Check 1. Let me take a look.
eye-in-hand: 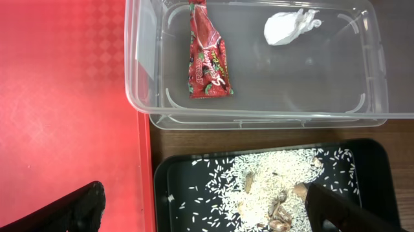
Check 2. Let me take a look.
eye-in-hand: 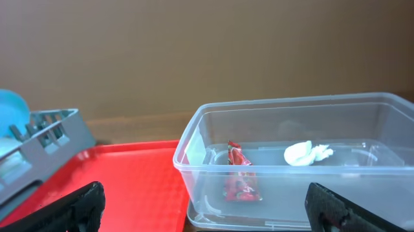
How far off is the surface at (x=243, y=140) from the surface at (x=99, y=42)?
I get 48.4 cm.
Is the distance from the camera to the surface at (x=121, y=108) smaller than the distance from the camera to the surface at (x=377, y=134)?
No.
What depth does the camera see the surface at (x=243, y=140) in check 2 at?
About 41.4 cm.
